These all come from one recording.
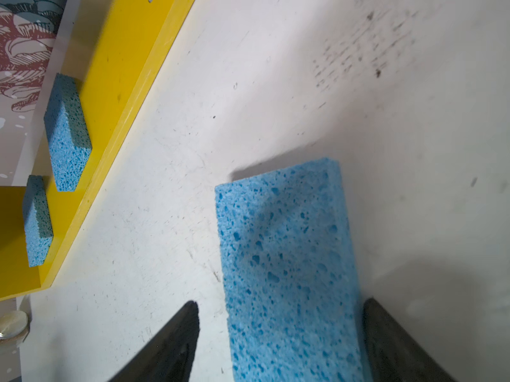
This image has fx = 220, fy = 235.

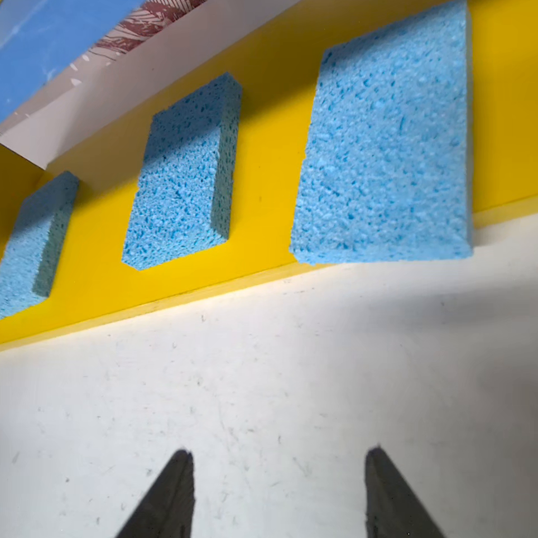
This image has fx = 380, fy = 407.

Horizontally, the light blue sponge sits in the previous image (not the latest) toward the left.
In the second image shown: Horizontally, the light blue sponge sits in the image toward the left.
